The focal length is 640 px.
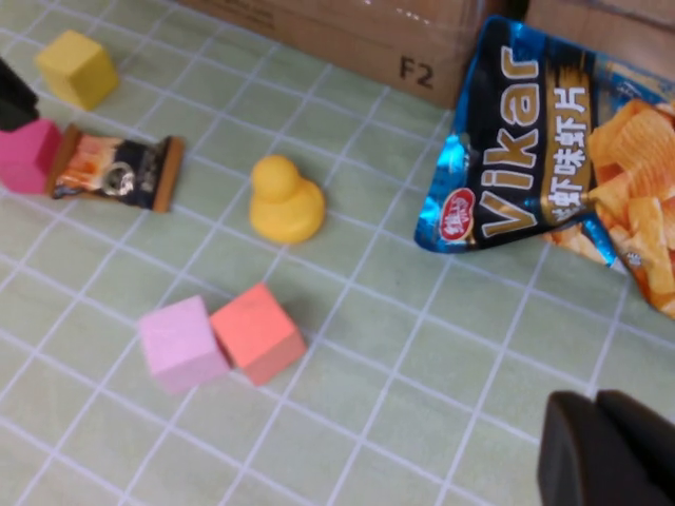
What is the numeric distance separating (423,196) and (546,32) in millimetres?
120

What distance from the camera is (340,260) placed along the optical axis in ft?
1.286

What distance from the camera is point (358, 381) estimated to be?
1.160 ft

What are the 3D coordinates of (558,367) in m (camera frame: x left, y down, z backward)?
(-0.121, 0.055, -0.350)

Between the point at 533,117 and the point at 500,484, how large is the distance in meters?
0.201

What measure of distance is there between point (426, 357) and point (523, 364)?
0.053 m

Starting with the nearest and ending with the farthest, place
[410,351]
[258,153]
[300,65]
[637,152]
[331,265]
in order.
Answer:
1. [637,152]
2. [410,351]
3. [331,265]
4. [258,153]
5. [300,65]

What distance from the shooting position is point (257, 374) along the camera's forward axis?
1.122ft

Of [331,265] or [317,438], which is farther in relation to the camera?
[331,265]

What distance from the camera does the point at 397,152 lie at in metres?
0.430

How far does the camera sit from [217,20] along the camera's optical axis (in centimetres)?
50.5

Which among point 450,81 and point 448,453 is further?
point 450,81

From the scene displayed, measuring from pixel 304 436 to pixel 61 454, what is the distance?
0.130m

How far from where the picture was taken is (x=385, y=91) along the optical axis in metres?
0.458

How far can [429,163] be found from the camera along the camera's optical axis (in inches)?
16.69

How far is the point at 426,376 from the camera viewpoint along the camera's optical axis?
35.2 cm

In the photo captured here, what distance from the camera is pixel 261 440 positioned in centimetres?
34.2

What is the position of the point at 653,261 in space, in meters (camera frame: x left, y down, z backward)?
(-0.165, -0.003, -0.334)

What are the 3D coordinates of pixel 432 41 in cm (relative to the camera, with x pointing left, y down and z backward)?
(-6.1, -14.0, -40.0)

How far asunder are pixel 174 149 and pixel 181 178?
0.021 meters

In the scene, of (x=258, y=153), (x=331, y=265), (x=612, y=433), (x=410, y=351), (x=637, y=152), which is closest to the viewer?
(x=612, y=433)

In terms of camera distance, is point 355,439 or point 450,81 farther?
point 450,81

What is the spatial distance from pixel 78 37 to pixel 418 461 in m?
0.369
